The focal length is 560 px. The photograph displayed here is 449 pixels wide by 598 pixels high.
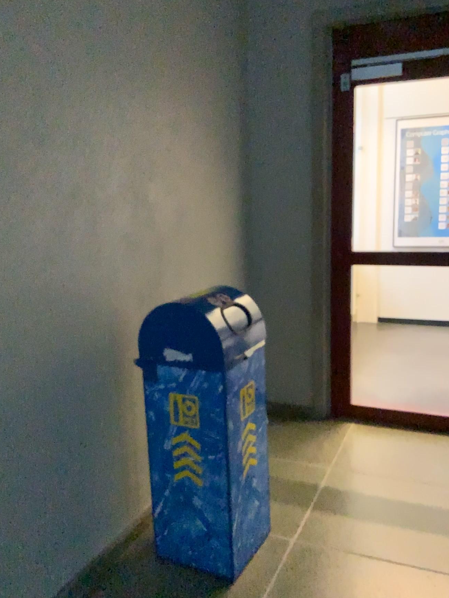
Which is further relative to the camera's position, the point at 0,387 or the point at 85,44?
the point at 85,44

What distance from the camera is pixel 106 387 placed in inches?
89.8

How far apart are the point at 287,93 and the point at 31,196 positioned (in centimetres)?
205

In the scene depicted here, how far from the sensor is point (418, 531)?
240cm

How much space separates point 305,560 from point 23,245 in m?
1.63

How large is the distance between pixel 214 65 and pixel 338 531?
244 centimetres

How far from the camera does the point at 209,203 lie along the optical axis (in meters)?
3.06

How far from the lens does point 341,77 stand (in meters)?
3.23

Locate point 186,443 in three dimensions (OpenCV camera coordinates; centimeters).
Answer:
(-15, 55, 212)

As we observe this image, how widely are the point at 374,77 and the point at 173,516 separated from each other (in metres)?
2.56

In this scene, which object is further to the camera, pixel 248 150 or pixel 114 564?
pixel 248 150

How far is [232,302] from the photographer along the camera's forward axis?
7.04ft

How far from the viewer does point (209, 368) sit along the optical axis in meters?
2.02

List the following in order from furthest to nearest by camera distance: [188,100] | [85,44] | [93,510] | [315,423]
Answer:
1. [315,423]
2. [188,100]
3. [93,510]
4. [85,44]

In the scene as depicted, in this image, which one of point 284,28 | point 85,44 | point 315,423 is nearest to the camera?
point 85,44

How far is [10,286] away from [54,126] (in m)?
0.58

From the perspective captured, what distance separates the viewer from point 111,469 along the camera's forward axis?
2.33 metres

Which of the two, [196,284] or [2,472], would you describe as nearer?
[2,472]

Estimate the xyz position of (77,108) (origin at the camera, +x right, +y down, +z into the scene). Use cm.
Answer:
(-53, -69, 201)

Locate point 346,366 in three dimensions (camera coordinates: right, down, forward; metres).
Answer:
(0.78, 0.43, 3.57)

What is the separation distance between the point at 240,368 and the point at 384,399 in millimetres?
2198

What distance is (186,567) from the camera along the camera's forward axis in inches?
87.6

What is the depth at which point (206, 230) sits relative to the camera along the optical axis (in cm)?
305
